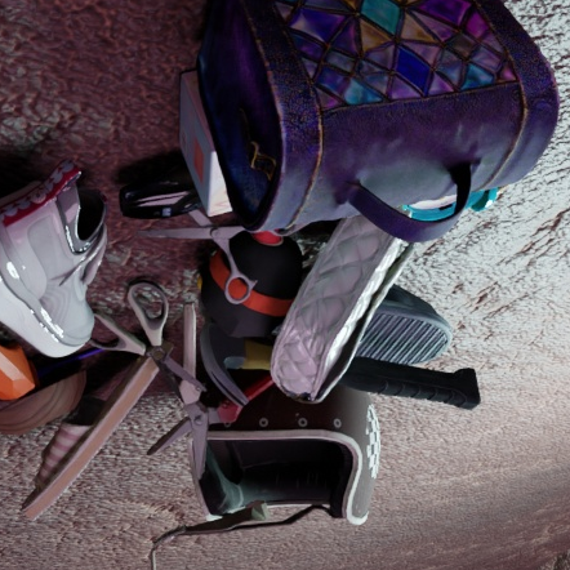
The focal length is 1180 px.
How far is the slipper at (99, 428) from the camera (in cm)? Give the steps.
Edge pixels: (154, 359), (28, 519)
Real size across the line of sight ≈ 22.3 cm
Size in the image = sqrt((154 - 28)^2 + (519 - 359)^2) = 204 px
Depth = focal length * real size / size in the image = 1180 * 22.3 / 204 = 129.0 cm
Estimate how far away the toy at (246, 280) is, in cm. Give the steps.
Edge pixels: (248, 232), (248, 338)
Real size across the line of sight ≈ 10.2 cm
Size in the image = 338 - 232 = 106 px
Depth = focal length * real size / size in the image = 1180 * 10.2 / 106 = 113.5 cm
